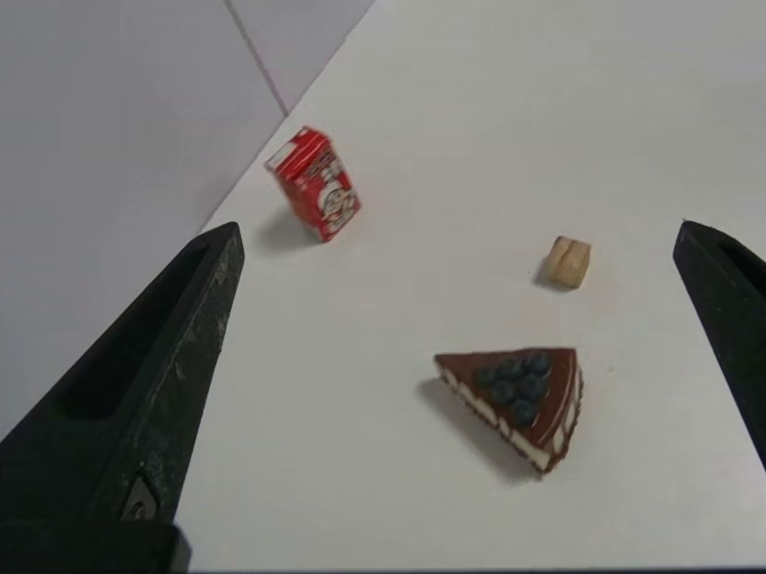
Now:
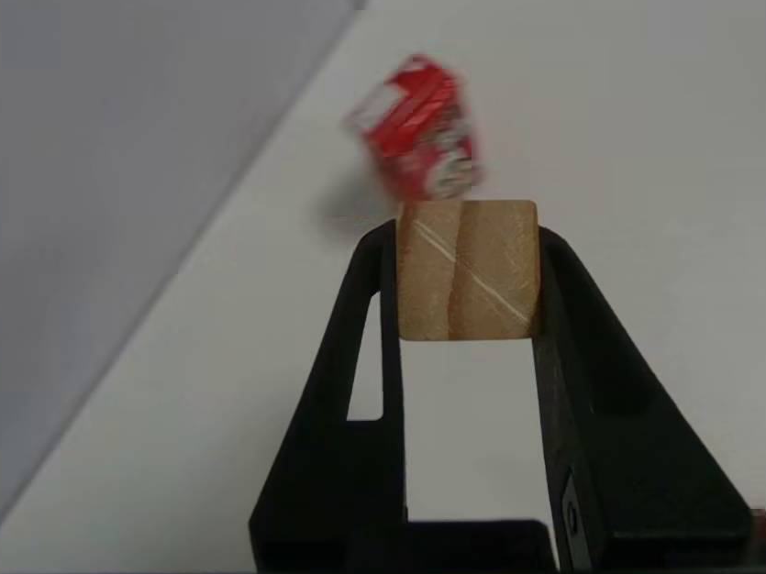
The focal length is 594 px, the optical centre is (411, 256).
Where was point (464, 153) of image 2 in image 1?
[340, 185]
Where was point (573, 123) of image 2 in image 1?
[419, 170]
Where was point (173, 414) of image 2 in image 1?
hidden
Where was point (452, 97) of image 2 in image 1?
[327, 147]
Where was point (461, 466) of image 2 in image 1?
[346, 374]
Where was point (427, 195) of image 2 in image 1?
[321, 212]
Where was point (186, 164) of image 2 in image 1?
[171, 209]
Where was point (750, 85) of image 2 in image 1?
[523, 139]
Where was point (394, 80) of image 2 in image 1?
[292, 140]
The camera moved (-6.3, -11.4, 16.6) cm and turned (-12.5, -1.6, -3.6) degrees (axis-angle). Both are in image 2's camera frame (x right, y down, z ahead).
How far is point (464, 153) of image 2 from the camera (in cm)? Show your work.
In image 1: (340, 185)
Lens distortion: small
With the camera's turn undone = (340, 185) rotated by (12.5, 1.6, 3.6) degrees = (363, 44)
Parallax in y = 44 - 153 = -109 px
Pixels from centre = 44 - 256 = -212 px
Depth = (focal length · move down - pixels from centre · move ahead) / parallax = (594 · (-11.4) - (-212) · 16.6) / (-109) = (-6771.6 - (-3519.2)) / (-109) = -3252.4 / (-109) = 29.8 cm
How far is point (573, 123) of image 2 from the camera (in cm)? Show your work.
In image 1: (419, 170)
Lens distortion: small
With the camera's turn undone = (419, 170) rotated by (12.5, 1.6, 3.6) degrees = (447, 32)
Parallax in x = 447 - 573 = -126 px
Pixels from centre = 447 - 411 = 36 px
Depth = (focal length · move right - pixels from centre · move ahead) / parallax = (594 · (-6.3) - 36 · 16.6) / (-126) = (-3742.2 - 597.6) / (-126) = -4339.8 / (-126) = 34.4 cm
